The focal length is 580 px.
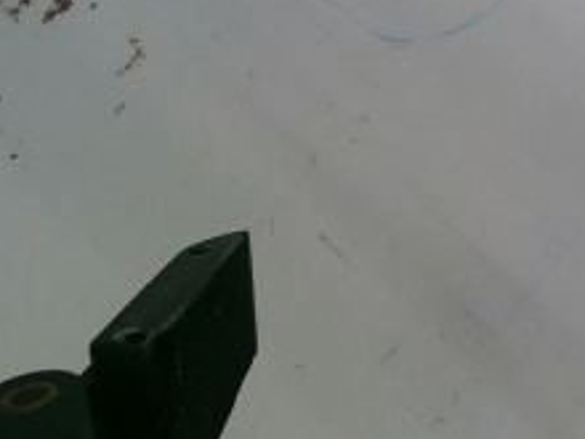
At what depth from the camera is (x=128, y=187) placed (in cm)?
21.2

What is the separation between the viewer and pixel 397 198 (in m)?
0.19

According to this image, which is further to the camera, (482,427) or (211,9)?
(211,9)

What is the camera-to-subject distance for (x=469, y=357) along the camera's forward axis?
0.18 meters

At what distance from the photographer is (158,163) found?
0.689 feet

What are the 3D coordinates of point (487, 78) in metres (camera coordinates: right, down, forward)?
(0.065, -0.047, 0.187)

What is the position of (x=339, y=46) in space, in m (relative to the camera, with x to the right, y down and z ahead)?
(0.016, -0.059, 0.199)

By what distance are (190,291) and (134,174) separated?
0.450 feet

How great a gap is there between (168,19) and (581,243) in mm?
160

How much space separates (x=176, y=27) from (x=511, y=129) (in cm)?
12.0

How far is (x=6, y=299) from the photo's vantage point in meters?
0.22

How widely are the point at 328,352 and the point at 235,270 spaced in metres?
0.10

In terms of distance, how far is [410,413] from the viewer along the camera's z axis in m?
0.19

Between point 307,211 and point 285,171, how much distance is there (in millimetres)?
15

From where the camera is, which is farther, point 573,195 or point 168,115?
point 168,115

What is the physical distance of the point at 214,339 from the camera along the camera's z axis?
8.8 cm

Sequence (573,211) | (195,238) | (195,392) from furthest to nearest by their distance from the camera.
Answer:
(195,238) → (573,211) → (195,392)

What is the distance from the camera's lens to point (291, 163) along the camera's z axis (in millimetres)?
200

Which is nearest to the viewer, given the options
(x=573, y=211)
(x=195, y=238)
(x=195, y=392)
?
(x=195, y=392)

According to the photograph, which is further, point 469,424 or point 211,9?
point 211,9

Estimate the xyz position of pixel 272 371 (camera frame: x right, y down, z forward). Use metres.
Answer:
(-0.006, 0.051, 0.197)

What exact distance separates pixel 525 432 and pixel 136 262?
5.62 inches

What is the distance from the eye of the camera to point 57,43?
22.1cm
